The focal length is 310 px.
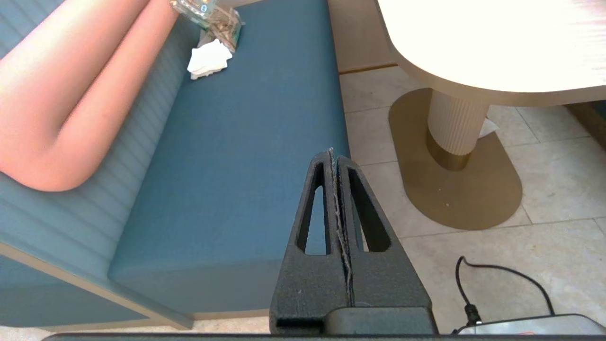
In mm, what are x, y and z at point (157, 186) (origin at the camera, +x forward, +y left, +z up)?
(746, 352, -32)

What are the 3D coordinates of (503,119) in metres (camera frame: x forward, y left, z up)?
(1.271, -0.824, 0.222)

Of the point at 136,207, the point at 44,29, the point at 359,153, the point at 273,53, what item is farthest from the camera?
the point at 359,153

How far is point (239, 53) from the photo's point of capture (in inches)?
41.92

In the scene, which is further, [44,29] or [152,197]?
[152,197]

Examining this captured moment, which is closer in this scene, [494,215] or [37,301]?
[37,301]

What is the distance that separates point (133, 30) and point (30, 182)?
0.463 metres

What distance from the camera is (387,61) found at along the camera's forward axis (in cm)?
159.6

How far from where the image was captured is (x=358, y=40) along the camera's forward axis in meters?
1.506

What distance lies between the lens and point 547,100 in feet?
1.082

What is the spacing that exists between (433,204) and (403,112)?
18.72 inches

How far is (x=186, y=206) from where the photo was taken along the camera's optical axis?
2.255 ft

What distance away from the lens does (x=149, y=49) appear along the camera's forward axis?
0.809m

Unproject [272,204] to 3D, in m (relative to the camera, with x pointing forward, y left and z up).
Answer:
(0.640, 0.064, -0.065)

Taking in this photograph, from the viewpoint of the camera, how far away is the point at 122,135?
73.7 centimetres

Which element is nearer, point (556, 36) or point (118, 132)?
point (556, 36)

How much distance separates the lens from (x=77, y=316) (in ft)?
2.852

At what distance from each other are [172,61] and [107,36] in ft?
1.017

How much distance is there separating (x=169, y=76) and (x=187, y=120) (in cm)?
18.5

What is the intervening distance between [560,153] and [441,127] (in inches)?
19.11

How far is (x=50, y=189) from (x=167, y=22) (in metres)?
0.612

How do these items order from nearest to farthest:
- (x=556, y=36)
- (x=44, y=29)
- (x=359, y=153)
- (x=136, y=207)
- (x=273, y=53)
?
(x=556, y=36)
(x=44, y=29)
(x=136, y=207)
(x=273, y=53)
(x=359, y=153)

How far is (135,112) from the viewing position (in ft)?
2.606
